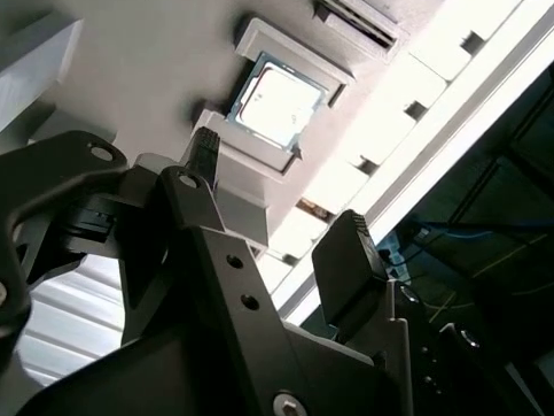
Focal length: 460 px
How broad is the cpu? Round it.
Side to side, the width of the cpu is about 4 centimeters.
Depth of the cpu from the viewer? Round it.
The camera is separated from the cpu by 22 centimeters.
